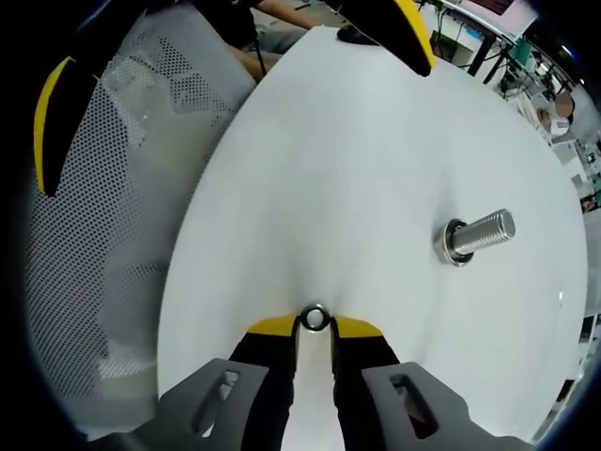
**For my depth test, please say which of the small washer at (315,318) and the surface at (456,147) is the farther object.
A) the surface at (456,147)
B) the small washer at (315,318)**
A

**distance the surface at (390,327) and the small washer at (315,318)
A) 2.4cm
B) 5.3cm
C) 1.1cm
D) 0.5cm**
B

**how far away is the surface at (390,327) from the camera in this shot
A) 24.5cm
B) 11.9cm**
B

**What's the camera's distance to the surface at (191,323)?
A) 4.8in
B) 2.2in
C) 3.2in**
A

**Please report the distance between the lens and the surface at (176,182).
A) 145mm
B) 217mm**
A

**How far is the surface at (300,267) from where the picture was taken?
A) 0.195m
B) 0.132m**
B

